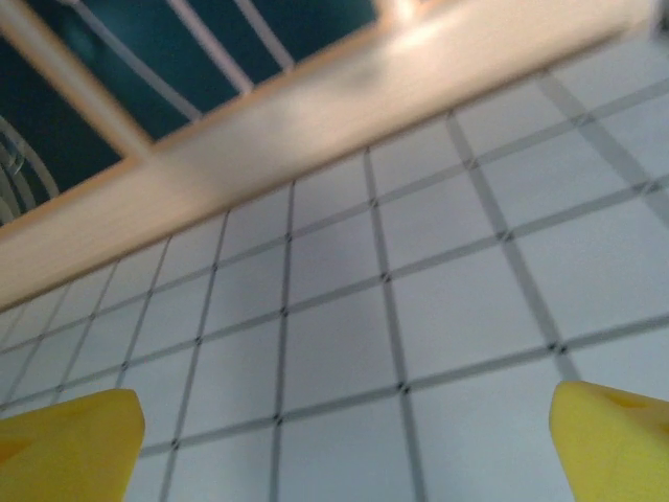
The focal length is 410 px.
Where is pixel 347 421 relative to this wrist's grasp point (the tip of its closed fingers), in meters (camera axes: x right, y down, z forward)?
(0.007, 0.080, 0.190)

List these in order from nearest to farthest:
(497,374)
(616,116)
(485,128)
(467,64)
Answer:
(497,374) → (616,116) → (485,128) → (467,64)

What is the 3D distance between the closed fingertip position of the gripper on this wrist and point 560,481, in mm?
182

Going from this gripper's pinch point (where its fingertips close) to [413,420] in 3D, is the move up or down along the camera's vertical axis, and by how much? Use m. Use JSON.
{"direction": "down", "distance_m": 0.072}

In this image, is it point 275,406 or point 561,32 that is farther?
point 561,32

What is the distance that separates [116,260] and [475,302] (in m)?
0.530

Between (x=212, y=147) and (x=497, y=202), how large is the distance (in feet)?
1.123

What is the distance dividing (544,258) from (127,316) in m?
0.458

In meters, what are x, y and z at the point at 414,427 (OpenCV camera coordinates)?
(0.051, 0.109, 0.261)

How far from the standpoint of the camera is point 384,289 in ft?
1.129

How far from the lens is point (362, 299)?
34.7 centimetres

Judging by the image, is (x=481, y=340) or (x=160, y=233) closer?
(x=481, y=340)

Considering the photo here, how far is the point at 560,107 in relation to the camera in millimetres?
385

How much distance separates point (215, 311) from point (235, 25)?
29.5 centimetres

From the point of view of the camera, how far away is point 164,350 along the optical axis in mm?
424

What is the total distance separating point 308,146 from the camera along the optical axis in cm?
51.3

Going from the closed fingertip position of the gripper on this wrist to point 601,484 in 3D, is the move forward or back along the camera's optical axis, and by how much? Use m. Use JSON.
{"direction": "back", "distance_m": 0.017}

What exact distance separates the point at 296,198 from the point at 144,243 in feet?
0.865

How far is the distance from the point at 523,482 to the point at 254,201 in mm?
421

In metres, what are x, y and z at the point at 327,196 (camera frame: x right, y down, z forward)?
(-0.007, -0.067, 0.468)

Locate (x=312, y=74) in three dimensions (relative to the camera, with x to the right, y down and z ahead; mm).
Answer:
(-24, -200, 456)

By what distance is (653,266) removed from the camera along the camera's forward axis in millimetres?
256

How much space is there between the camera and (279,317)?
37.9 centimetres

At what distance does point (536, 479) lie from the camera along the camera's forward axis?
8.45 inches

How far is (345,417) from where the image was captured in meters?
0.287

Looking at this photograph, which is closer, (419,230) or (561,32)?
(419,230)

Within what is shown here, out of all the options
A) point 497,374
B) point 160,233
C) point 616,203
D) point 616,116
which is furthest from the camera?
point 160,233
